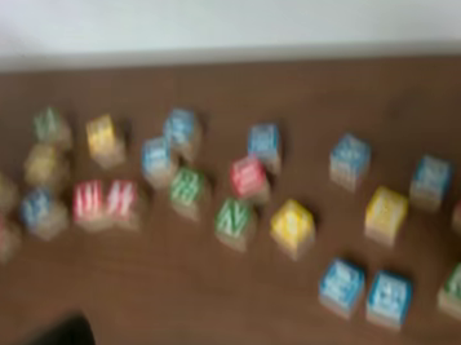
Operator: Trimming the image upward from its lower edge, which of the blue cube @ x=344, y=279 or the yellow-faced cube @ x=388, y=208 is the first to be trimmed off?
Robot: The blue cube.
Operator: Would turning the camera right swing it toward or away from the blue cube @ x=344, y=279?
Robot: Toward.
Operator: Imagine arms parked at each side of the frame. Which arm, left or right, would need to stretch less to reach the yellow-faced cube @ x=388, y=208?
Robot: Right.
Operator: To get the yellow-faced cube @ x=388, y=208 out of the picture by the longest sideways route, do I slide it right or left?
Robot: Left.
